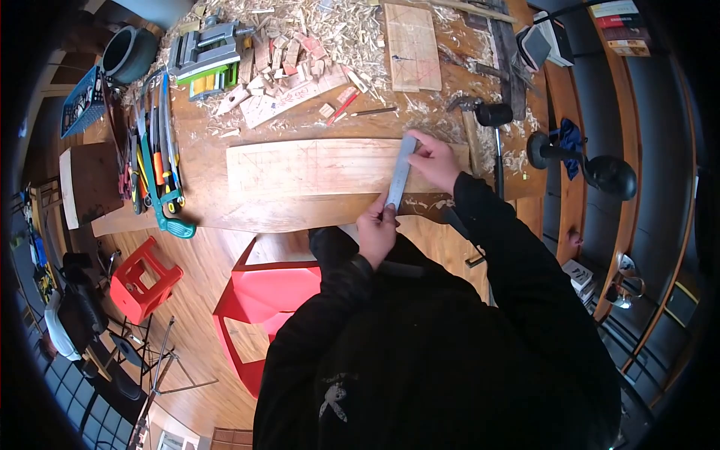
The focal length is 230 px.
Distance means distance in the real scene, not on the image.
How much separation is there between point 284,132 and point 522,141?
61.8 centimetres

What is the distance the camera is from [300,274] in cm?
86.3

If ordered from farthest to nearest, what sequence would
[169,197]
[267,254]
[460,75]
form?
[267,254] > [460,75] > [169,197]

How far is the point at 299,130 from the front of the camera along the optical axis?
1.435 ft

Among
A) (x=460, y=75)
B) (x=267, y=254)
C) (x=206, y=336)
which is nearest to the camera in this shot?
(x=460, y=75)

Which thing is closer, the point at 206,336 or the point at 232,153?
the point at 232,153

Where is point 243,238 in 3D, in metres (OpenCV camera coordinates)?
(-0.693, 0.102, 1.220)

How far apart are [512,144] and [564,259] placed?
95.5cm

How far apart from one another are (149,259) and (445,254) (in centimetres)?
191.5

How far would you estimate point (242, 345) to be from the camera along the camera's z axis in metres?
1.376

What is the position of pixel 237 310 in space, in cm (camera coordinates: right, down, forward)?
(-52.2, 37.6, 81.6)

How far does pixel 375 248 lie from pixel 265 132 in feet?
1.064

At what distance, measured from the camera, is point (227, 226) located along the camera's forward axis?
476 mm

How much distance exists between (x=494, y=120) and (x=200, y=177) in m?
0.689

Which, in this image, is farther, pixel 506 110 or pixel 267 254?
pixel 267 254

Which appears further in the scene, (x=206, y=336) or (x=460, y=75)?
(x=206, y=336)

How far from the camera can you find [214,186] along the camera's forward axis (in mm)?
446

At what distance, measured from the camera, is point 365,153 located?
1.514 feet

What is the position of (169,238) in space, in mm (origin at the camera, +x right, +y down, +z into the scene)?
(-1270, 114, 1125)

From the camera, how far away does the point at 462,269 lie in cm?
151.8

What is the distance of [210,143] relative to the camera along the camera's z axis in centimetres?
41.5

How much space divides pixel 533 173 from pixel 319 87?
2.065 ft

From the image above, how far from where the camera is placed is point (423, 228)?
4.380ft
